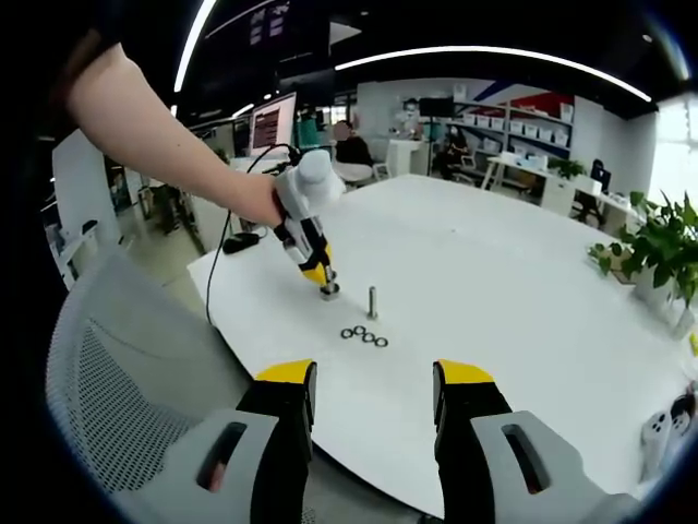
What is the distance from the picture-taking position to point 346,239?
0.574 m

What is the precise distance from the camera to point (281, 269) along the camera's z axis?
1.558 ft

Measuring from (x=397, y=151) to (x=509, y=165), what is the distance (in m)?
1.627

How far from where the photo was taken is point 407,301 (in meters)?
0.382

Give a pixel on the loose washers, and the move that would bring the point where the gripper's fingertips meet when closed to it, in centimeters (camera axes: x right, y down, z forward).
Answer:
(363, 335), offset (-1.3, 5.3, 19.5)

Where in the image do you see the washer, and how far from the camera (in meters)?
(329, 290), 0.388 meters

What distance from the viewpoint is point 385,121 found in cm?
486.7

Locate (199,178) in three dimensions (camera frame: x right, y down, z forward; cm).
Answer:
(-19.3, -9.5, 20.4)

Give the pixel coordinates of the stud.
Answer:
[373, 300]

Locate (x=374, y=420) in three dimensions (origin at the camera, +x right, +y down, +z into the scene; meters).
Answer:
(0.011, 0.180, 0.214)

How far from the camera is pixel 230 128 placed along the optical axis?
409.3cm

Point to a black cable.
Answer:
[221,240]

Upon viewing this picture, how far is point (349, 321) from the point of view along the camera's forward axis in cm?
34.8

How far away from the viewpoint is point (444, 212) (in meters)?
0.727

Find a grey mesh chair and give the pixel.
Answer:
(109,382)

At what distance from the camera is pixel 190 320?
0.341 meters

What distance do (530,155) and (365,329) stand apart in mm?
4922

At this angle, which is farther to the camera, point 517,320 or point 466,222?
point 466,222

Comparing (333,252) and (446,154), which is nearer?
(333,252)

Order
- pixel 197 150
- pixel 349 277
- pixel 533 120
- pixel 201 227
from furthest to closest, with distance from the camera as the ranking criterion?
pixel 533 120, pixel 201 227, pixel 349 277, pixel 197 150

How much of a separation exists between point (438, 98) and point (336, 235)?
3.696 metres

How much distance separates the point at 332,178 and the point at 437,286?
272 millimetres
